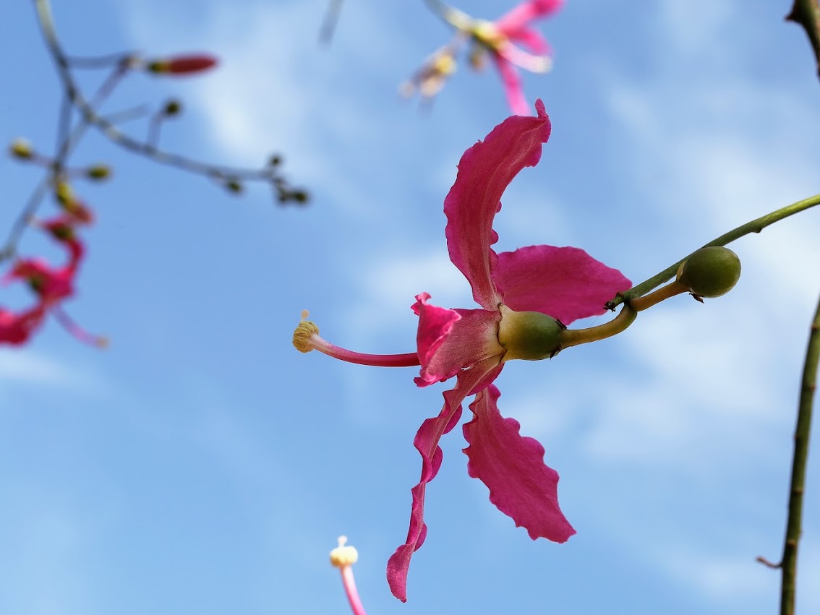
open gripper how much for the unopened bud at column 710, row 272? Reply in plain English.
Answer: roughly 16 mm
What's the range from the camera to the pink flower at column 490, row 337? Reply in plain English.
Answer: I'd say 411 mm.
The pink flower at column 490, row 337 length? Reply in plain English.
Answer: I'd put the pink flower at column 490, row 337 at 138 mm.
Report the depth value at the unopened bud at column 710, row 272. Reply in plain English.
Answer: Roughly 366 mm from the viewpoint.
